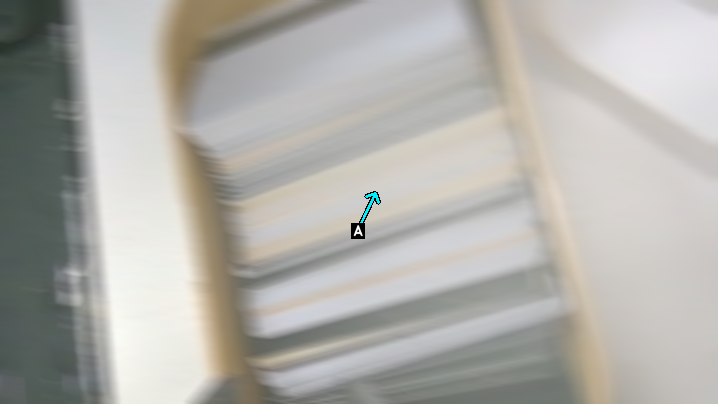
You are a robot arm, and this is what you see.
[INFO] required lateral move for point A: right
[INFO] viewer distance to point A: 7.9 in
